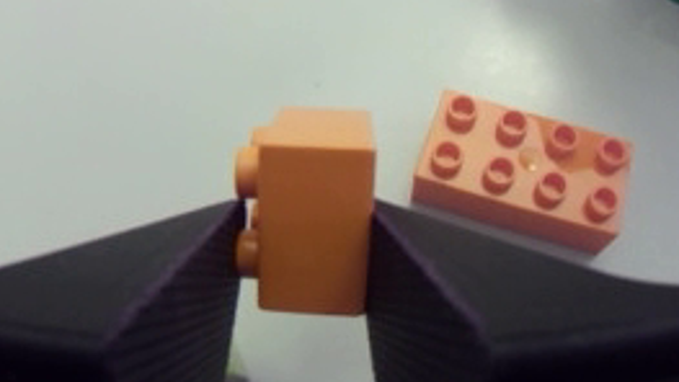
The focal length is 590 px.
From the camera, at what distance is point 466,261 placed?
7.7 centimetres

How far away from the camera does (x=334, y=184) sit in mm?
109

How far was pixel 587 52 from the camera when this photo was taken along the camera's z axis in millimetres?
200

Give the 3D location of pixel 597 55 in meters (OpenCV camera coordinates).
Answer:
(0.097, -0.046, 0.199)

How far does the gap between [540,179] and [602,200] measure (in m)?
0.021

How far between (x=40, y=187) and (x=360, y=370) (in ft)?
0.418

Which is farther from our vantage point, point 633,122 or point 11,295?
point 633,122

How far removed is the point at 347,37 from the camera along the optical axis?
210 millimetres

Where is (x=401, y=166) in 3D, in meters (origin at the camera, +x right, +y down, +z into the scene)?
(0.020, -0.008, 0.189)

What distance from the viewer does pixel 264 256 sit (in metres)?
0.114

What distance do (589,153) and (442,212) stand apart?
49 mm

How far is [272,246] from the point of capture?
4.44 inches

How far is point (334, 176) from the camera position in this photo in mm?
109

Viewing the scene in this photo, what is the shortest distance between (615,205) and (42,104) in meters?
0.205

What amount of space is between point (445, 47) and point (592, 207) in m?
0.083

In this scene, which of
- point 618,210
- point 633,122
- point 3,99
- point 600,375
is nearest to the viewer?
point 600,375

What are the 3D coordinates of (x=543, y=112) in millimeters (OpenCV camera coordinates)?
(70, -25, 192)

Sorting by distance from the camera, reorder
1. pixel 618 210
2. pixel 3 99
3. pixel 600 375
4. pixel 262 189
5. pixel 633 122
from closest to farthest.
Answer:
1. pixel 600 375
2. pixel 262 189
3. pixel 618 210
4. pixel 633 122
5. pixel 3 99

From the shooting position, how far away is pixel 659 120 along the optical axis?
0.187 meters

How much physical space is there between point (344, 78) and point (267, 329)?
0.090 m

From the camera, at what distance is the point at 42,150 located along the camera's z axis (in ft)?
0.654

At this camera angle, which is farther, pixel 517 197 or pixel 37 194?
pixel 37 194

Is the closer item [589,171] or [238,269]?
[238,269]
